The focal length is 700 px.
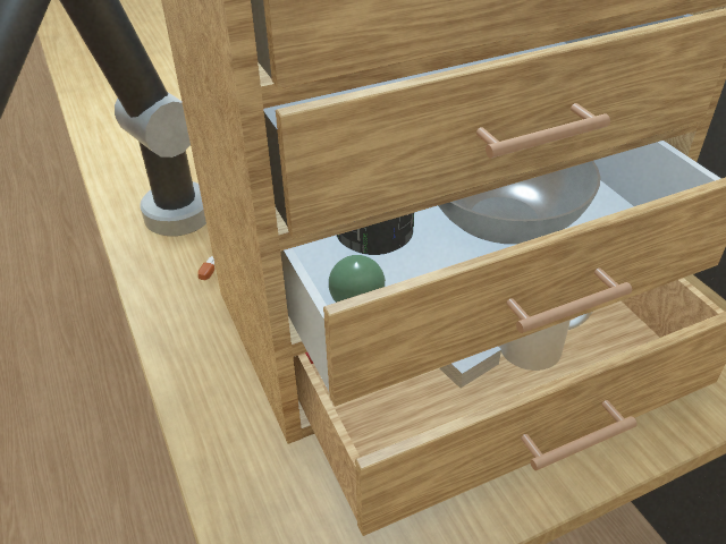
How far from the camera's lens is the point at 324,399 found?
66.8 centimetres

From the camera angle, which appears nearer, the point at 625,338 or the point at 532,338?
the point at 532,338

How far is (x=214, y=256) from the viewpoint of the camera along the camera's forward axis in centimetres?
88.2

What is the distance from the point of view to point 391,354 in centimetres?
59.8

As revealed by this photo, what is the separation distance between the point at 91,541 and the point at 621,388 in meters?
1.210

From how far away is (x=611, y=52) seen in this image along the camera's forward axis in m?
0.596

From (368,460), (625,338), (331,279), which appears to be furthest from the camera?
(625,338)

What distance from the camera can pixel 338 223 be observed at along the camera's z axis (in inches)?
22.97

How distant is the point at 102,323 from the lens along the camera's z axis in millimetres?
1944

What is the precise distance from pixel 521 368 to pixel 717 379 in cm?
21.7

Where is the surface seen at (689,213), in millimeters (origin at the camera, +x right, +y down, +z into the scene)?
(306, -55, 659)

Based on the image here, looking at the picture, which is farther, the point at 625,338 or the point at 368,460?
the point at 625,338

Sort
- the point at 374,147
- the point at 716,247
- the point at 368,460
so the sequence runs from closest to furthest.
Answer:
the point at 374,147 < the point at 368,460 < the point at 716,247

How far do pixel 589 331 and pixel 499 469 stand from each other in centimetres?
24.4

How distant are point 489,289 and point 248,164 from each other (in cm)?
22.8

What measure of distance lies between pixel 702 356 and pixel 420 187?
373 millimetres

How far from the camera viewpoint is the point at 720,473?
1236 millimetres

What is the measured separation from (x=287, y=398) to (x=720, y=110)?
2.484ft

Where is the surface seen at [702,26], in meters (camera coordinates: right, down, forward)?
(0.301, -0.218, 0.623)

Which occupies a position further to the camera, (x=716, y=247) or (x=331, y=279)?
(x=716, y=247)

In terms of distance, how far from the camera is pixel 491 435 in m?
0.646

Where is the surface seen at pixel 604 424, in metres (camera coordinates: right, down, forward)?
(0.252, 0.160, 0.734)

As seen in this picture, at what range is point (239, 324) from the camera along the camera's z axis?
847 millimetres
